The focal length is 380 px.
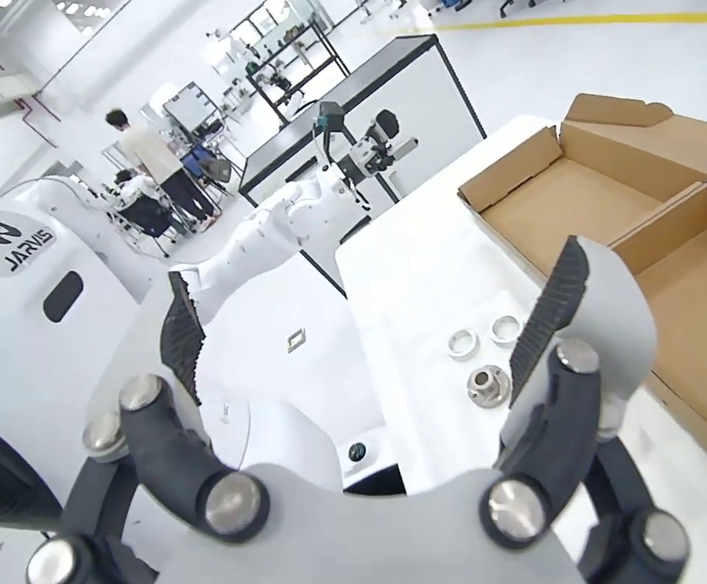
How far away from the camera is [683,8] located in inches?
70.59

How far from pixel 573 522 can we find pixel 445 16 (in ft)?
17.424

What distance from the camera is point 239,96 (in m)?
5.422

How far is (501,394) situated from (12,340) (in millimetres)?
487

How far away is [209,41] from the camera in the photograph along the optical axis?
5.154m

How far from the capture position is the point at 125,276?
62.4 centimetres

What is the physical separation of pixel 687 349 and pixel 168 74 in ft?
21.821

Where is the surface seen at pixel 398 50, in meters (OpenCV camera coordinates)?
(0.121, -0.717, 1.044)

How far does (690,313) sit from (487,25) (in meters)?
4.320

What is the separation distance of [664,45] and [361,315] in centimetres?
238.6

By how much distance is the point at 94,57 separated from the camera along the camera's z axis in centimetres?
506.7

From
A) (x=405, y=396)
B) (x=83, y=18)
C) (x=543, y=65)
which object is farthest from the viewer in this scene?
(x=83, y=18)

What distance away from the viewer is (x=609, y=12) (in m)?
2.278

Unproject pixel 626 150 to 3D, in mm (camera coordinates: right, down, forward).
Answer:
(408, -210, 513)

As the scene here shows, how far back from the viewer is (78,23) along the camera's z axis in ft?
16.331

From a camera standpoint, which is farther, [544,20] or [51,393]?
[544,20]

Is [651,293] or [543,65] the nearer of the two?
[651,293]

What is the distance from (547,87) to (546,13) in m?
1.358

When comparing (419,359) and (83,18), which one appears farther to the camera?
(83,18)

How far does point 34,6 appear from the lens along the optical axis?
4.680 meters

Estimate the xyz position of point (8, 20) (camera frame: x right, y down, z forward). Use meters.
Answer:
(-4.661, -3.596, 4.655)

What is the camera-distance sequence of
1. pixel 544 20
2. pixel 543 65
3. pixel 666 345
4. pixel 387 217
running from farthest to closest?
1. pixel 544 20
2. pixel 543 65
3. pixel 387 217
4. pixel 666 345

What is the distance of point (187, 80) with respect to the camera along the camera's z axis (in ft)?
17.562
